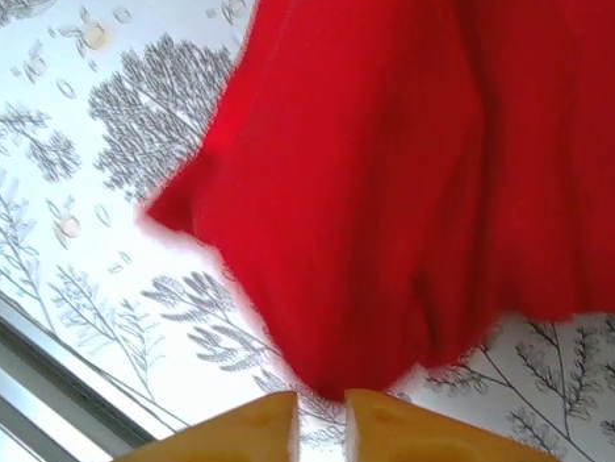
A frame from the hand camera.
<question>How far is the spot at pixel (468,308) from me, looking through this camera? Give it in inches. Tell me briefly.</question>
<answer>5.9 inches or so.</answer>
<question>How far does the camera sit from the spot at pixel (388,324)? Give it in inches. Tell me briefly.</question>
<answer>5.7 inches or so.</answer>
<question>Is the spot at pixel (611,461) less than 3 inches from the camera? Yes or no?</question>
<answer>no</answer>
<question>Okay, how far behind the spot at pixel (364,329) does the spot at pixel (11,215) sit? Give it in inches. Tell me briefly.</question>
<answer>Estimated 2.1 inches.</answer>
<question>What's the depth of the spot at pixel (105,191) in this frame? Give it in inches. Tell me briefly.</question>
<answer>Its depth is about 7.4 inches.</answer>
